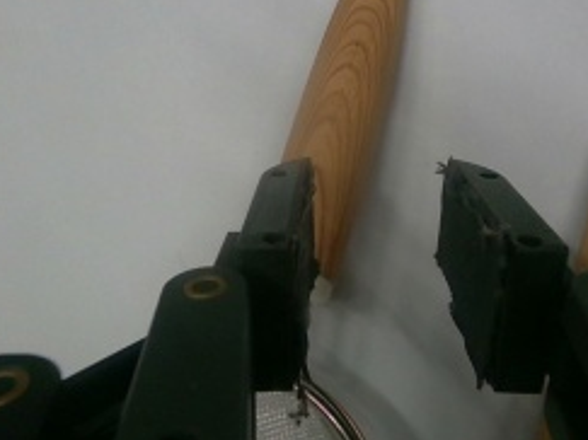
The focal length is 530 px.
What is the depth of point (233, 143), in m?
0.165
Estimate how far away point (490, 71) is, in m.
0.163
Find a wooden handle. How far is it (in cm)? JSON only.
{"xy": [342, 107], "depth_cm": 13.8}
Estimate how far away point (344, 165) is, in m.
0.132
